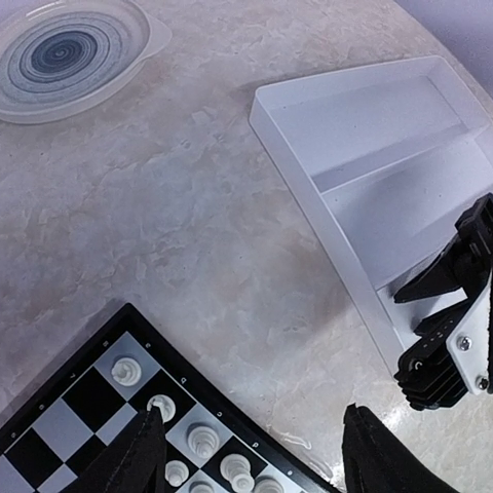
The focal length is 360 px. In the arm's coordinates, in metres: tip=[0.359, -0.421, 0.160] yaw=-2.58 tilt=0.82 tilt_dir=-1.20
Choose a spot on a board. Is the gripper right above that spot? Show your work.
Board: at (66, 425)
Spot straight below the gripper: (212, 398)
Gap right in the picture ≈ -0.096 m
Gap up in the picture ≈ -0.023 m
Picture right, in the arm's axes = (cos(yaw), sin(yaw)) = (cos(-2.58), sin(-2.58)) = (-0.846, -0.533)
Picture up, in the arm's axes = (-sin(yaw), cos(yaw)) = (0.533, -0.846)
Move = gap right × picture right + gap up × picture up = -0.096 × (-0.846, -0.533) + (-0.023) × (0.533, -0.846) = (0.069, 0.071) m
New position = tip + move = (0.359, -0.421) + (0.069, 0.071) = (0.428, -0.350) m
Length of the move = √(0.069² + 0.071²) = 0.099 m
Lined up (within 0.02 m)? 0.099 ≥ 0.02, so no
